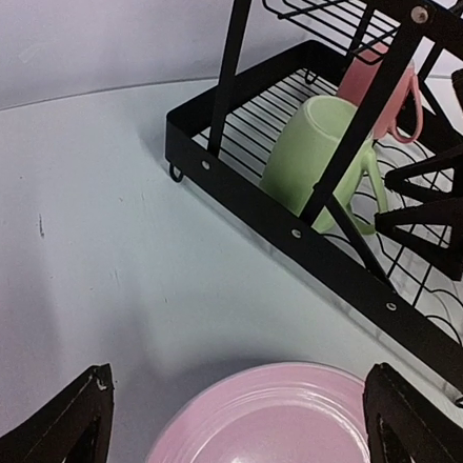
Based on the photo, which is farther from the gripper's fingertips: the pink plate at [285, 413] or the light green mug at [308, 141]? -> the light green mug
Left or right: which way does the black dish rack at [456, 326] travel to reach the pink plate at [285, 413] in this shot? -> left
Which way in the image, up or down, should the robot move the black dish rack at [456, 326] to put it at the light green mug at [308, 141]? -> up
